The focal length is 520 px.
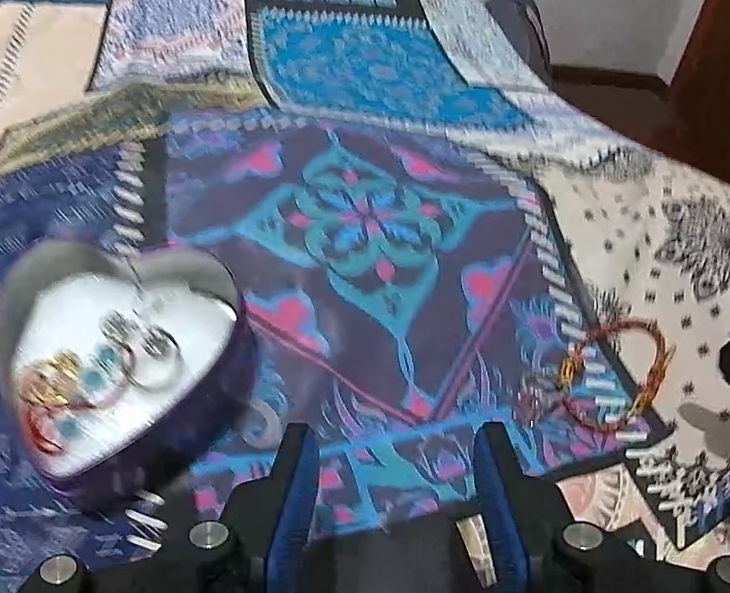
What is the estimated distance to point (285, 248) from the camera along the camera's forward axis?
0.219m

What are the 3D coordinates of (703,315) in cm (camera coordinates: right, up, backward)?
(16.9, -0.9, -21.8)

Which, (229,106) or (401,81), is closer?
(229,106)

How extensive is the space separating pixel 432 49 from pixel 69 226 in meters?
0.486

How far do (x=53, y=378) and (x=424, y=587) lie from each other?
0.145 metres

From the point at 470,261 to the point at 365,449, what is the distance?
0.100 meters

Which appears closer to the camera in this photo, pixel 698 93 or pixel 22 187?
pixel 22 187

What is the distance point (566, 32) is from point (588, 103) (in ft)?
0.921

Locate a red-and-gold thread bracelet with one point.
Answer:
[616,373]

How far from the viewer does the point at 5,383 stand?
144 millimetres

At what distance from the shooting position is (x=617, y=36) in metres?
1.644

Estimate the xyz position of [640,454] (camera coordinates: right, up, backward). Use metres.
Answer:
(0.119, -0.068, -0.193)

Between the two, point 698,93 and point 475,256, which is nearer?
point 475,256

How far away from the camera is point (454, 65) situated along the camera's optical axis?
1.803 ft

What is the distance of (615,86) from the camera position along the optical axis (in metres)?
1.828

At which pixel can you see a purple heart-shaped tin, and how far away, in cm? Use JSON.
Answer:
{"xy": [128, 356], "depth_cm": 16.6}

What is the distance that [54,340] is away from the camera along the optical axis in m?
0.165

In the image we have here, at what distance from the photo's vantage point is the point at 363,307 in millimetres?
216

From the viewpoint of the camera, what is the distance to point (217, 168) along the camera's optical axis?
0.792 ft
